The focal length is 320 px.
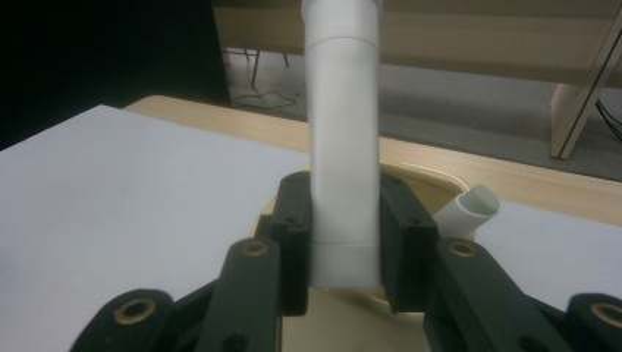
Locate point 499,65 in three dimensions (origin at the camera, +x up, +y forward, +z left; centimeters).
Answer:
(45.2, 129.1, -77.0)

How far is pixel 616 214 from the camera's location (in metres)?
0.294

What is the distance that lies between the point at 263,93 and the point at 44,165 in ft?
5.854

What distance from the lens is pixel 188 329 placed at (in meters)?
0.060

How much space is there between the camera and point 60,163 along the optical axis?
1.325ft

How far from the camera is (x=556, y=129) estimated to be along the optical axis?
144.6 cm

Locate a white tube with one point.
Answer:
(342, 138)

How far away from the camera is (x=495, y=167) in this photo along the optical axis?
0.361 metres

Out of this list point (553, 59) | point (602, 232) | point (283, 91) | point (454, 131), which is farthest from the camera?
point (283, 91)

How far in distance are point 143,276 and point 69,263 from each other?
2.97 inches

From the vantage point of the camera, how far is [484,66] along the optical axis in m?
1.318

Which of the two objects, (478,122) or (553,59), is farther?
(478,122)

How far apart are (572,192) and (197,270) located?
1.210ft

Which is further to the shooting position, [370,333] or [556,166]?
[556,166]

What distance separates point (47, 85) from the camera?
820mm

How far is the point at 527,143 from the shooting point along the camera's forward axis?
1.507 metres

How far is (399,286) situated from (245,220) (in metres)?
0.239

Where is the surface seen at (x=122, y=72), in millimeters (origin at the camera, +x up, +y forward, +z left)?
(323, 988, 587)
